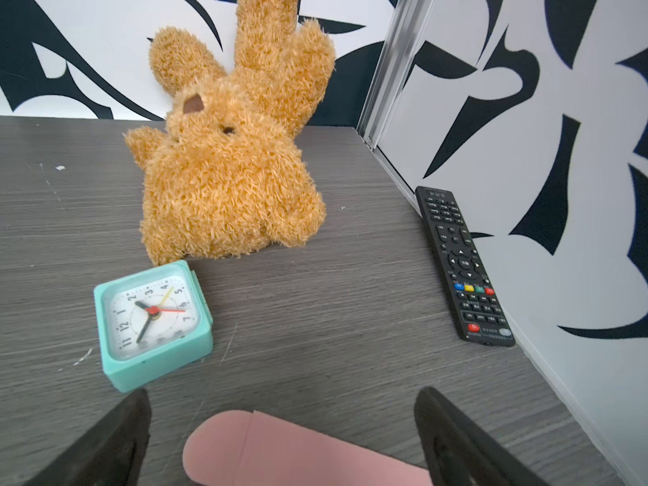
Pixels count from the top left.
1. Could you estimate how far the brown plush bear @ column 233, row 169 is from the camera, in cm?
Close to 17.4 cm.
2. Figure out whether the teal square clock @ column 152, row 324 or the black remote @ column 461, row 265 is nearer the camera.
The teal square clock.
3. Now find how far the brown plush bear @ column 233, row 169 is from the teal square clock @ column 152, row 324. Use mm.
About 105 mm, straight-line.
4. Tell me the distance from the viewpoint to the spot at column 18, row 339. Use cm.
14.9 cm.
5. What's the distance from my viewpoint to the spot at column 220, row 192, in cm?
The camera is 17.3 cm from the spot at column 220, row 192.
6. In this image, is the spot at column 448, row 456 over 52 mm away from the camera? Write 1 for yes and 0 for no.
1
